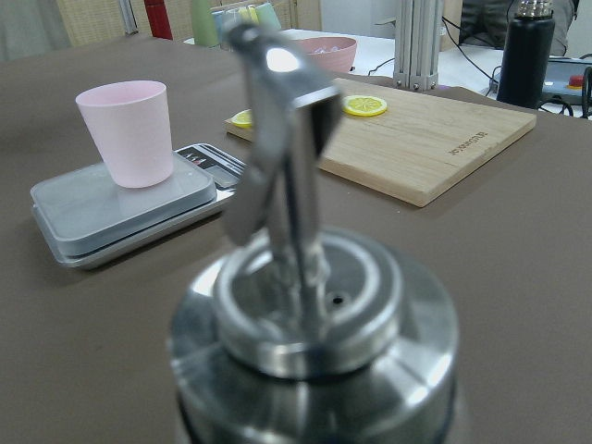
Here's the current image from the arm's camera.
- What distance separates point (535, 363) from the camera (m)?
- About 0.250 m.
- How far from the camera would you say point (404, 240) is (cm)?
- Close to 36.0 cm.
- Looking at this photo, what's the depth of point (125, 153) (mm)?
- Roughly 372 mm from the viewpoint.
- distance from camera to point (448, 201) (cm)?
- About 40.6 cm.
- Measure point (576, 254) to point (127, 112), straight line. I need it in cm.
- They're about 37.2 cm apart.
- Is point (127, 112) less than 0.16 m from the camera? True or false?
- False.
